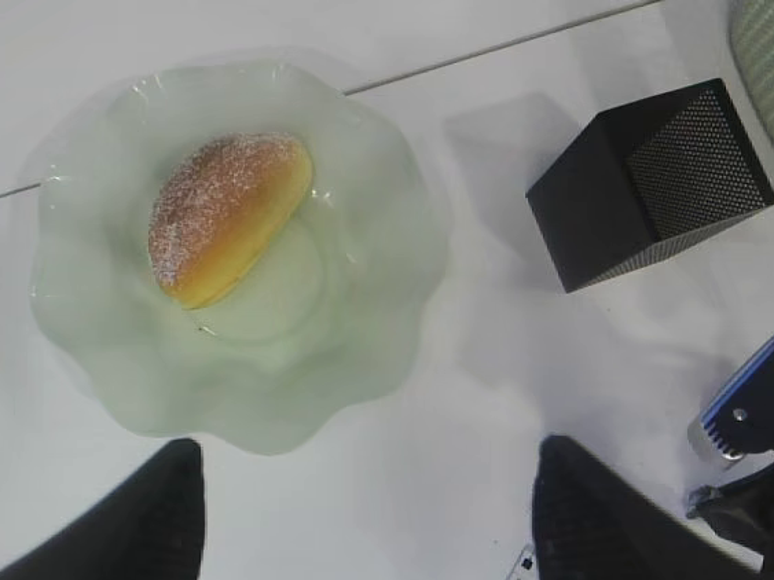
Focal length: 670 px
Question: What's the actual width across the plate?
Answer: 217 mm.

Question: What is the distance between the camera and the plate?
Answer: 351 mm.

